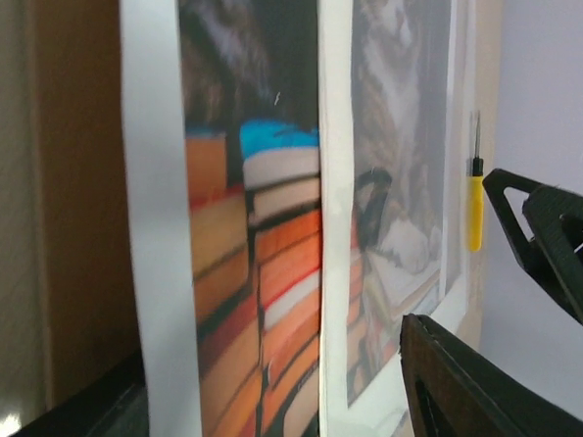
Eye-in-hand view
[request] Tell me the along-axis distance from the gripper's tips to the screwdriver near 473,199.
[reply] About 0.288 meters
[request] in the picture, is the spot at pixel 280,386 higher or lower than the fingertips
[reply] Lower
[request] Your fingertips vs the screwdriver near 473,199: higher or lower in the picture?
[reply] Lower
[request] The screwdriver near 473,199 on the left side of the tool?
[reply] No
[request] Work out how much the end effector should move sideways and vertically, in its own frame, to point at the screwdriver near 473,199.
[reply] 0.179 meters right and 0.095 meters down
